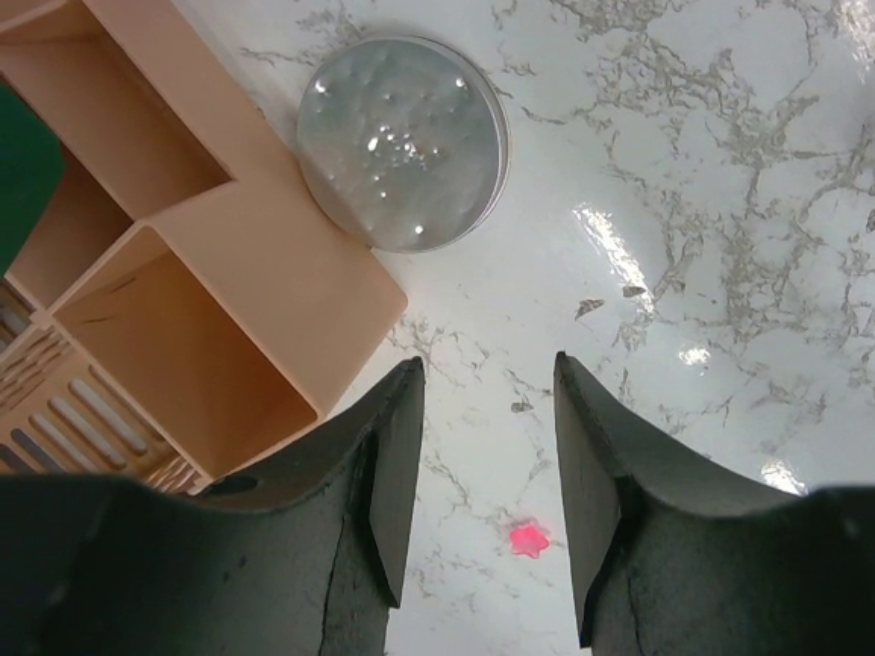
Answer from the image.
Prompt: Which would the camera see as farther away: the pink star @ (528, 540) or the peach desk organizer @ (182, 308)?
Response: the pink star

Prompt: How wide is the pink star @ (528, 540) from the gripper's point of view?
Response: ~0.9 in

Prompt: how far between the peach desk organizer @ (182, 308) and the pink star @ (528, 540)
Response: ~8.1 in

